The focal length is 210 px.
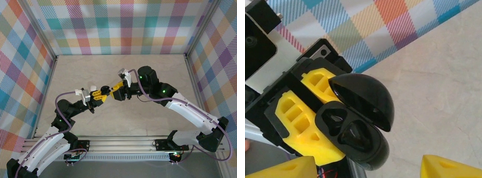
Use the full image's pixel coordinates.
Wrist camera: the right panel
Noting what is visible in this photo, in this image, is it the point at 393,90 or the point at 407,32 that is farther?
the point at 407,32

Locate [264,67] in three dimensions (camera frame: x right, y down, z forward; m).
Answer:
(-0.079, -0.017, 0.165)

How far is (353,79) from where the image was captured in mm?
107

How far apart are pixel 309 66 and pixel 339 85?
57mm

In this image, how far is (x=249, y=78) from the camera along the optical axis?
0.16 meters

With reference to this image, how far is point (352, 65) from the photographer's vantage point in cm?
74.3

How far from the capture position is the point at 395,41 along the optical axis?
2.396ft

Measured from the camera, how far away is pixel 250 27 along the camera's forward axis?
135 mm

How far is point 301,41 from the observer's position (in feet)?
2.09

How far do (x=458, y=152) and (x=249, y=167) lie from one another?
2.089 feet

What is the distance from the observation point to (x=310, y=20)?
1.983ft

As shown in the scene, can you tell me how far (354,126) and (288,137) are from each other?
5.0 centimetres

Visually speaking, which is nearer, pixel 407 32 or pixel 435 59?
pixel 435 59

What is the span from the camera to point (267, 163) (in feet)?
2.10

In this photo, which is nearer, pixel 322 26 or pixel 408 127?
pixel 408 127

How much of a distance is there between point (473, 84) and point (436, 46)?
183 mm

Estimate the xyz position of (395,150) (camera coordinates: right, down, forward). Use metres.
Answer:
(0.074, 0.141, 0.467)

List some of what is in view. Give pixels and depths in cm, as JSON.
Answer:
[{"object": "pale tabletop", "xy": [451, 83], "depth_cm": 50.8}]
